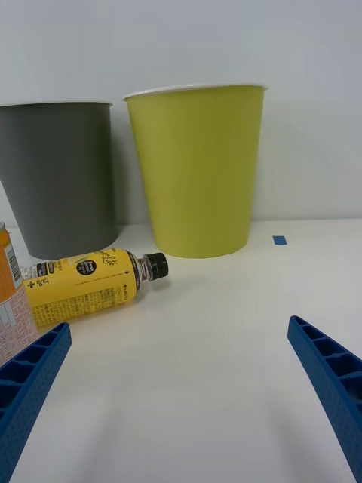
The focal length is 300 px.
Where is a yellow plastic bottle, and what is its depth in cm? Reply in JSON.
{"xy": [65, 289], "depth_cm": 29.3}
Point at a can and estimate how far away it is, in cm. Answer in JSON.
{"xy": [18, 326], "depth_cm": 20.7}
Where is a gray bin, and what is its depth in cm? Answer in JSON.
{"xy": [56, 175], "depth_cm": 43.0}
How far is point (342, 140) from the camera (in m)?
0.523
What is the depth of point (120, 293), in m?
0.316
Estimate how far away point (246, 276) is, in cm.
38.7
